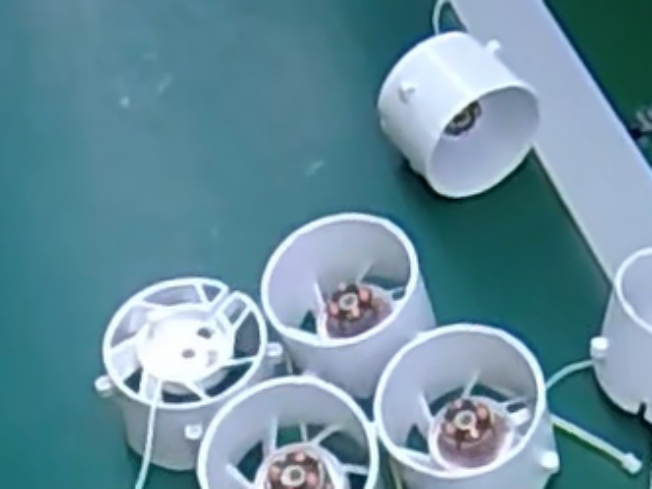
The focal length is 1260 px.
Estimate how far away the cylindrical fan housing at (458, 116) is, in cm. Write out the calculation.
Edge pixels: (407, 52), (509, 176)
Physical size ≈ 5.9 cm
Apparent size = √((509 − 407)² + (176 − 52)²) = 161 px
Depth = focal length × physical size ÷ apparent size = 1260 × 5.9 ÷ 161 = 46.2 cm
